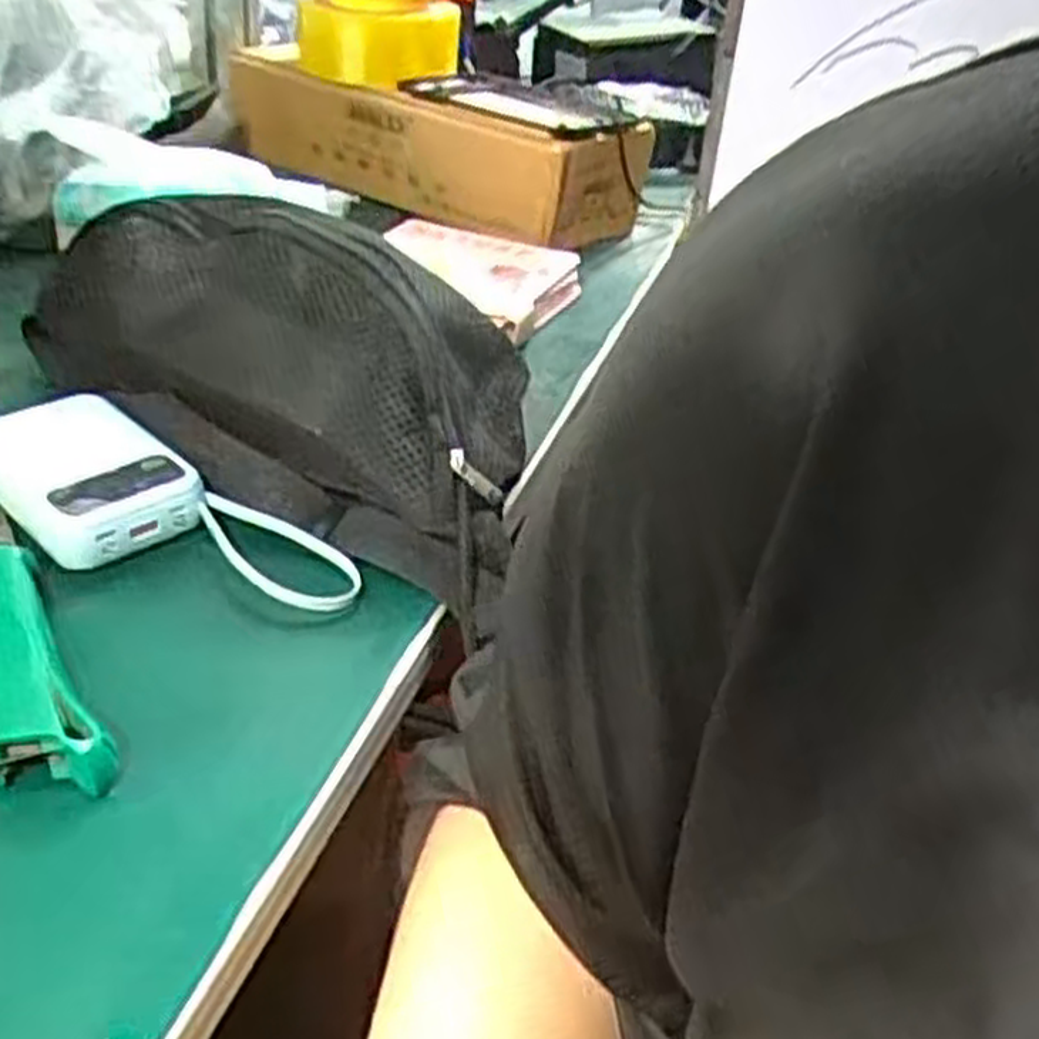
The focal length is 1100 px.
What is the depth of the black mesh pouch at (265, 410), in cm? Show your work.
Edge pixels: (56, 259), (510, 544)
True span: about 23.9 cm
Span in the image = sqrt((510 - 56)^2 + (544 - 259)^2) = 536 px
Distance = focal length * true span / span in the image = 1100 * 23.9 / 536 = 49.0 cm
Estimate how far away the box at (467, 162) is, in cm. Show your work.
Edge pixels: (233, 108), (640, 194)
True span: about 30.2 cm
Span in the image = sqrt((640 - 233)^2 + (194 - 108)^2) = 416 px
Distance = focal length * true span / span in the image = 1100 * 30.2 / 416 = 79.9 cm
